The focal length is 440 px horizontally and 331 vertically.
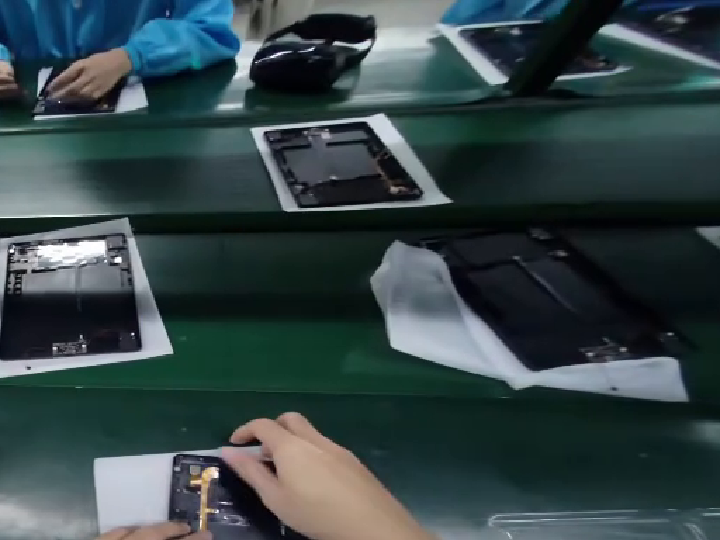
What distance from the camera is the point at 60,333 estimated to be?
39.2cm

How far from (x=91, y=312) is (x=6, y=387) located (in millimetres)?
147

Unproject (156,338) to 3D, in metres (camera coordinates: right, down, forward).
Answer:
(-0.179, 0.077, 0.424)

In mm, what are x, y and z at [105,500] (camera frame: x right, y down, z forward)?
(-168, 234, 272)

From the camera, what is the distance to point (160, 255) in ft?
1.725

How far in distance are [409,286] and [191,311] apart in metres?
0.231

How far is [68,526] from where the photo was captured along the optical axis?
9.69 inches

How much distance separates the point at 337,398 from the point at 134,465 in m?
0.211

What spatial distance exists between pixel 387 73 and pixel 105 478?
99.4 centimetres

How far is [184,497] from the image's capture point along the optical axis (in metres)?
0.301

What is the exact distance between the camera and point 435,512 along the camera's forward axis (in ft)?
1.267

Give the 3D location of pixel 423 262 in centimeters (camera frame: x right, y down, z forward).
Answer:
(6.1, -0.8, 59.8)

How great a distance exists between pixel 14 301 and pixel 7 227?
0.160m

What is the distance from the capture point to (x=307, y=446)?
11.63 inches

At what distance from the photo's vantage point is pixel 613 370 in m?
0.547

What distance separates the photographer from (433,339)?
0.511 meters

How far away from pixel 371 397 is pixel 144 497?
0.247 meters

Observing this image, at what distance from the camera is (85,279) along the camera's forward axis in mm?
465
